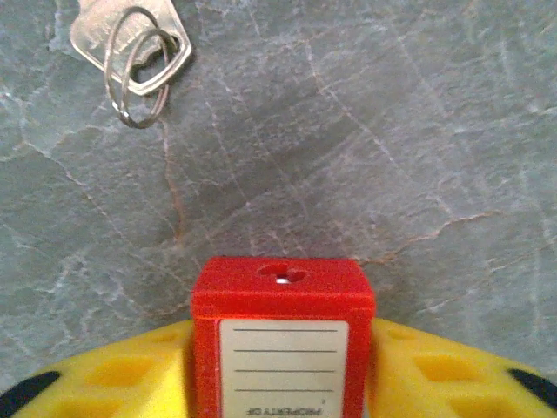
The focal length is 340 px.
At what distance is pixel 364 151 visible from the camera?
0.272 ft

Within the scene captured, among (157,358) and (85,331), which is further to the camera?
(85,331)

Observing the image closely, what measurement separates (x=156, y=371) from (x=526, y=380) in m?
0.07

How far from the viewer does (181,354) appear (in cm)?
7.3

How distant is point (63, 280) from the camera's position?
0.09 metres

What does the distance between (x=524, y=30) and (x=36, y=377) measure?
0.12m

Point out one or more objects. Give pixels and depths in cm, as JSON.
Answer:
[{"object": "red padlock", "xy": [283, 340], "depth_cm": 7.2}, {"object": "small metal key", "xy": [131, 39], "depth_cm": 7.6}]

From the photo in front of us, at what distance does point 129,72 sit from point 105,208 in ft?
0.11

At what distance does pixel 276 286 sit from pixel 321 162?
3.2 cm

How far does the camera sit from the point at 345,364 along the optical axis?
74 mm

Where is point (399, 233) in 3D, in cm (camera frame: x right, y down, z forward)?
(3.0, 0.7, 8.8)

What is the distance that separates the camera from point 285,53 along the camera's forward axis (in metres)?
0.08

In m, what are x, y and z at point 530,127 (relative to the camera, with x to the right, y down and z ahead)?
(0.061, -0.019, 0.082)

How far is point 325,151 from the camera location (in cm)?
8.3

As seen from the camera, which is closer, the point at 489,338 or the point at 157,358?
the point at 157,358

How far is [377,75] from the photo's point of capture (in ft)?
0.26

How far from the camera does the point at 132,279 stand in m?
0.09
